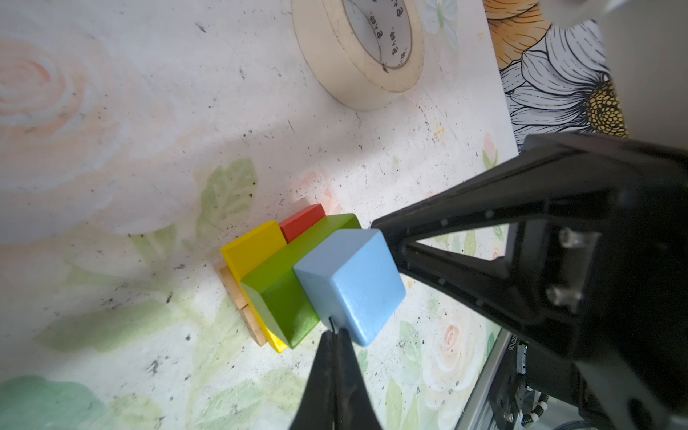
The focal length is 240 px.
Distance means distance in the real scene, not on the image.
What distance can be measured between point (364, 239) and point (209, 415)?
13.1 centimetres

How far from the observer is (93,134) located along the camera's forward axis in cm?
11.1

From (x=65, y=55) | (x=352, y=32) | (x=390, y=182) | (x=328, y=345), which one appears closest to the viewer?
(x=328, y=345)

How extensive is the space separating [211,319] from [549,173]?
6.62 inches

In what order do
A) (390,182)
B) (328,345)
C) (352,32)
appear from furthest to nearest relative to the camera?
1. (390,182)
2. (352,32)
3. (328,345)

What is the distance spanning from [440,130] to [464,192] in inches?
9.22

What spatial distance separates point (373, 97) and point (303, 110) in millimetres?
58

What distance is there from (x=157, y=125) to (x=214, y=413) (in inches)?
5.93

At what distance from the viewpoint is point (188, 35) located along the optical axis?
0.137m

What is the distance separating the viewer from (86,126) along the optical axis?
0.359 ft

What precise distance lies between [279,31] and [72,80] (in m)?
0.124

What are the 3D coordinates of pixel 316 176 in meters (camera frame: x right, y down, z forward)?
(-0.021, -0.028, 0.187)

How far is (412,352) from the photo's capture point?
24.5 centimetres

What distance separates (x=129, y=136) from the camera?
0.391ft

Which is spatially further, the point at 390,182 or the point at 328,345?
the point at 390,182

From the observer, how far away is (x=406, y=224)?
0.337ft

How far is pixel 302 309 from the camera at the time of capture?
0.107 metres

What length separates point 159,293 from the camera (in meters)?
0.124

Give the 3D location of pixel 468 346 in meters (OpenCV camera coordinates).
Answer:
(0.151, 0.150, 0.311)

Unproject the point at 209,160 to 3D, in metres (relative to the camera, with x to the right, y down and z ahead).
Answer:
(-0.080, -0.030, 0.141)

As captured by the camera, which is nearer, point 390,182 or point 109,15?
point 109,15

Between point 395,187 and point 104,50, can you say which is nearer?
point 104,50

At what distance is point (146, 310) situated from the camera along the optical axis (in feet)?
0.395
